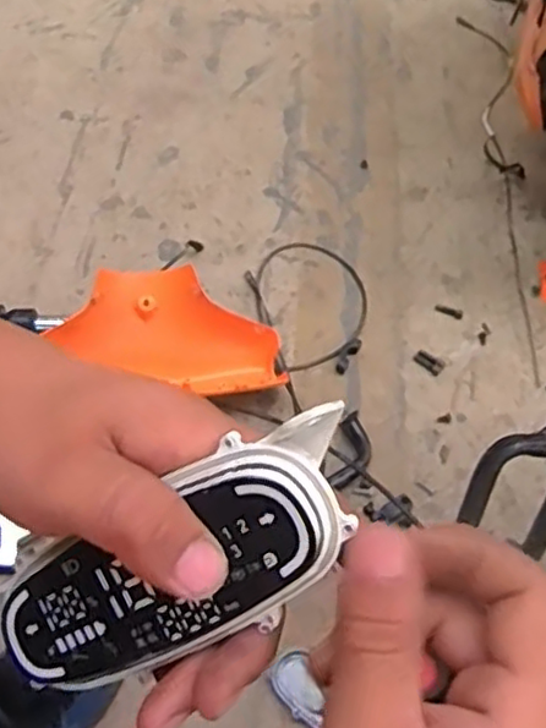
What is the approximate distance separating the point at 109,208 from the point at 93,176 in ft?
0.247

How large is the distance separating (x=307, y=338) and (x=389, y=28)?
735 mm

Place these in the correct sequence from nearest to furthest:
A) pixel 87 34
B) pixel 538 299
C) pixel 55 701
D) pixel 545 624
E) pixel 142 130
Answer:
pixel 545 624, pixel 55 701, pixel 538 299, pixel 142 130, pixel 87 34

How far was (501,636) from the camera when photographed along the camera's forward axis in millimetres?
221

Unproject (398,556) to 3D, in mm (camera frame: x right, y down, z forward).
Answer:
(36, 54, 222)

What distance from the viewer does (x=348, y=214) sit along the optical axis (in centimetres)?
110.4

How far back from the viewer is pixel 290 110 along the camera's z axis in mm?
1226

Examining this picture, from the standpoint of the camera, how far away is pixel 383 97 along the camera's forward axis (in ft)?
4.100

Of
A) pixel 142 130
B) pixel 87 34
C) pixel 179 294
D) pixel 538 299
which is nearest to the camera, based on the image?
pixel 179 294

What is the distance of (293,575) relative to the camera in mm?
233

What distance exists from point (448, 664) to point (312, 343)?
74.4cm

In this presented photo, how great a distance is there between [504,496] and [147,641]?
71.3 cm

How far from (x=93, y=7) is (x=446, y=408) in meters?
0.989

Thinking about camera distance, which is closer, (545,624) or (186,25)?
(545,624)

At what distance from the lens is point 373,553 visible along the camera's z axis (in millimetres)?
224

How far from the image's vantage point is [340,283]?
1.027 metres

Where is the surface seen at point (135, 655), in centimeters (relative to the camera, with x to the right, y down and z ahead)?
(-4.4, 9.1, 24.9)

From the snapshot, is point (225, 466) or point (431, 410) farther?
point (431, 410)

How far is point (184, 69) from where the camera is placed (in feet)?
4.154

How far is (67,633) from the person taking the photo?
255 millimetres

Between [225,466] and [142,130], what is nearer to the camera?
[225,466]

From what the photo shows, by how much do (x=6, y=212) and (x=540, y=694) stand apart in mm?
1012

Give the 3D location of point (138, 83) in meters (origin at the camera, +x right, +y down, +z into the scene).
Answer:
(-0.229, -0.479, 1.241)
